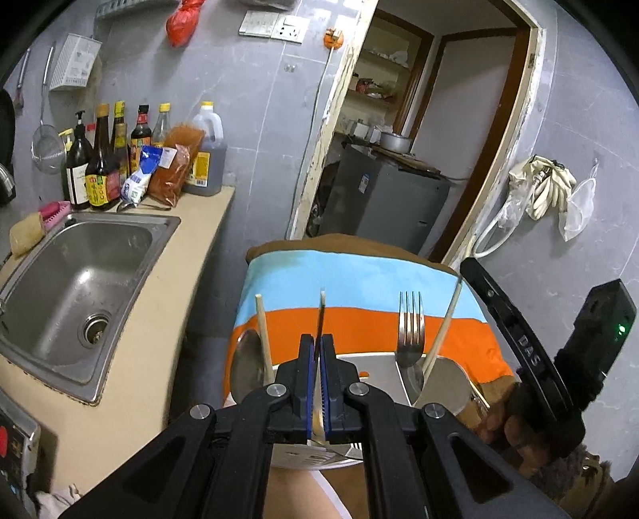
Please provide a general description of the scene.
A black gripper extends into a kitchen, toward a white container holding a fork and other utensils. A counter on the left has a metal sink, with bottles and packets standing behind it. An open doorway in the tiled wall leads to another area with shelves and a pot.
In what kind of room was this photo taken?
The photo was taken in a kitchen.
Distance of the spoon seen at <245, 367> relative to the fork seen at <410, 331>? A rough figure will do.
It's about 136 millimetres.
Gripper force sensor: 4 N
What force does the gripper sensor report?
The gripper force sensor reports 4 N.
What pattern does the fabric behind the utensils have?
The fabric has broad bands of colour, including light blue and orange.
